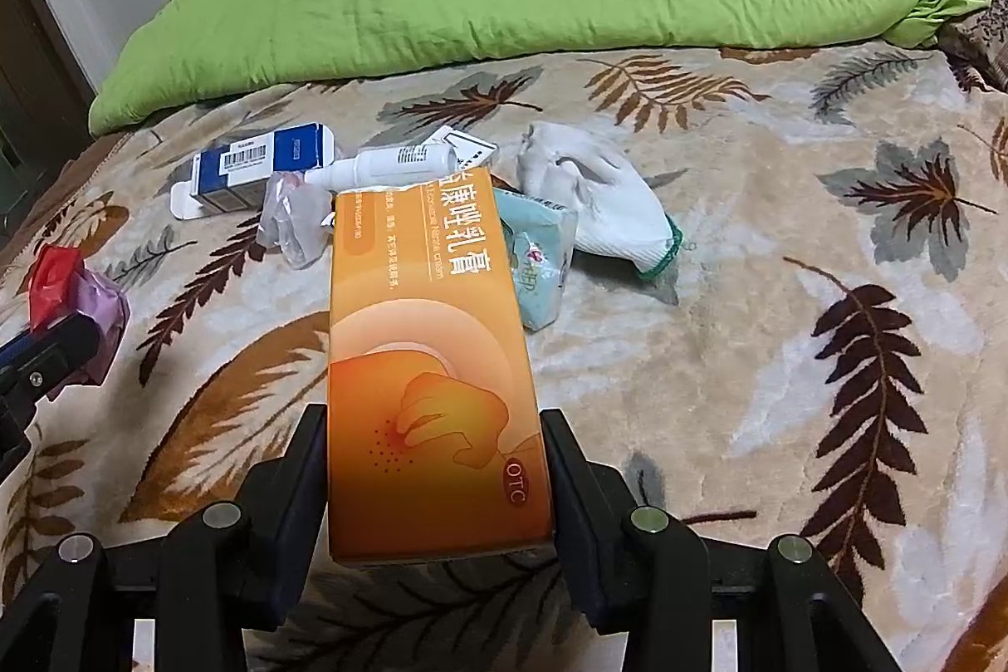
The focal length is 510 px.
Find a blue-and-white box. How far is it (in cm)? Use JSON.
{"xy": [230, 175], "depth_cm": 34.1}
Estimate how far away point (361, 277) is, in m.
0.129
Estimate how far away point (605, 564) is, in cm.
6.9
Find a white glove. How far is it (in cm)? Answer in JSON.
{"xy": [571, 168], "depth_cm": 23.7}
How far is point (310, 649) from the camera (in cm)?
14.8
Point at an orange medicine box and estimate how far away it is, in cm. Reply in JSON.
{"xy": [437, 457], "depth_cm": 10.1}
